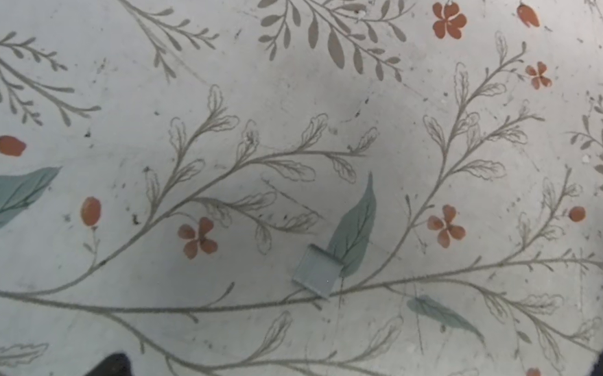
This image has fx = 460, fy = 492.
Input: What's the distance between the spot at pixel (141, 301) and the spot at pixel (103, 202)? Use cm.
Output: 3.1
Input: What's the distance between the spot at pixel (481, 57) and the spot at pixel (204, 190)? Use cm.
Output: 12.0
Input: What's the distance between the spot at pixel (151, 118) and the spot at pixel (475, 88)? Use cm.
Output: 12.3
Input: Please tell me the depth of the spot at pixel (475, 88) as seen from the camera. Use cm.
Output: 17.9
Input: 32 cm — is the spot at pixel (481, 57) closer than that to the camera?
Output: Yes.
